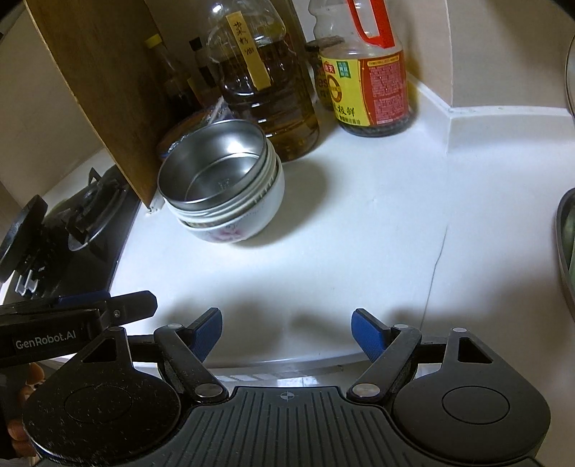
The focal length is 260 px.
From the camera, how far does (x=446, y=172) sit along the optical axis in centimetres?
26.4

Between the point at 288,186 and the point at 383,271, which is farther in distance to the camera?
the point at 288,186

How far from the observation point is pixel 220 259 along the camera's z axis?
29.1 centimetres

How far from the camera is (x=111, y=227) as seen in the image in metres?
0.414

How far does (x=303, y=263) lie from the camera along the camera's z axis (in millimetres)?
255

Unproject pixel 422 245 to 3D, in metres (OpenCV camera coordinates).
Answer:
(0.125, 0.000, 0.225)

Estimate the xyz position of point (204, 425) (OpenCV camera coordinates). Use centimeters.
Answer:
(-1.6, 3.6, 4.4)

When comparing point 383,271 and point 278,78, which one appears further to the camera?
point 278,78

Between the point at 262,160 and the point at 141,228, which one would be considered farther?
the point at 141,228

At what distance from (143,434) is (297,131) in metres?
0.345

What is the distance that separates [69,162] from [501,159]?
1.086 metres

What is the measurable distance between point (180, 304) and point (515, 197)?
392mm

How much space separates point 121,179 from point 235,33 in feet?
1.286

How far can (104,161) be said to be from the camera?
2.045 feet

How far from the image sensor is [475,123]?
23.9 cm

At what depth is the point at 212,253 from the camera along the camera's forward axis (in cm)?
30.1

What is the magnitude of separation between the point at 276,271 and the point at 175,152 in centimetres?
16.0

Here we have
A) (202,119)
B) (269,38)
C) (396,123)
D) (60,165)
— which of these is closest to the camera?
(269,38)

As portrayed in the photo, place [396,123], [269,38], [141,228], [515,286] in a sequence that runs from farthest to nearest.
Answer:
[141,228], [396,123], [269,38], [515,286]

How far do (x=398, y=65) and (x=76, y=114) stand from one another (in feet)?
2.641

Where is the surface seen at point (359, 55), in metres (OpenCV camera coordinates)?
(0.084, -0.217, 0.244)

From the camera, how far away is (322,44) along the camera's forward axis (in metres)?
0.265

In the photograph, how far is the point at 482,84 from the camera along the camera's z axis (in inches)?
8.20
